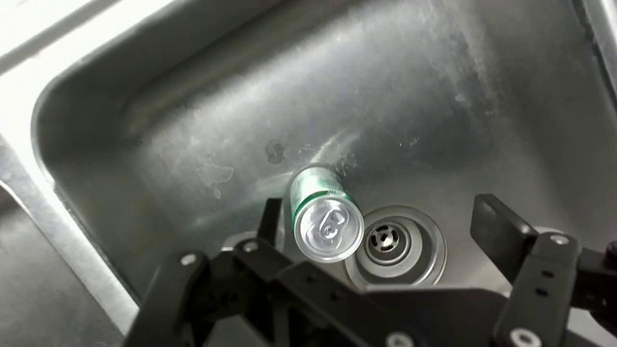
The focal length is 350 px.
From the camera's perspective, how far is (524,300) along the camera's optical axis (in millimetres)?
79

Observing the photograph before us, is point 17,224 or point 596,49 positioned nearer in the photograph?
point 596,49

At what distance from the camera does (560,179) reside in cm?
34.8

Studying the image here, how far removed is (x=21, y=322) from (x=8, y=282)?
0.051m

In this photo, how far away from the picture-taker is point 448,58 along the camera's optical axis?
1.138 ft

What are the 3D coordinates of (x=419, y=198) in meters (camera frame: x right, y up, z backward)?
(0.116, -0.031, -0.378)

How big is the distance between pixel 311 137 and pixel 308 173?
4.2cm

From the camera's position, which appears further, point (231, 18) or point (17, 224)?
point (17, 224)

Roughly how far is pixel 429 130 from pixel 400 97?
4.7cm

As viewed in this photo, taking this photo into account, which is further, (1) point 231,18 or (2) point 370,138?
(2) point 370,138

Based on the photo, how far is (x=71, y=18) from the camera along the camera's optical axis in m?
0.208

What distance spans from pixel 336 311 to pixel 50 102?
0.778 feet

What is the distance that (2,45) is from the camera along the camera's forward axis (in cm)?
20.8

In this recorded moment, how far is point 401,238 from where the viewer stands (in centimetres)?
39.2

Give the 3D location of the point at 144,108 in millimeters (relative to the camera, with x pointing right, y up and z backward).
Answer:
(-160, 58, -337)

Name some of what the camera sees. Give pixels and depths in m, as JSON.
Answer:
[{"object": "drain", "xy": [397, 246], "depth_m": 0.394}]

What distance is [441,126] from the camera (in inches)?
14.23

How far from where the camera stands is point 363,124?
357 millimetres
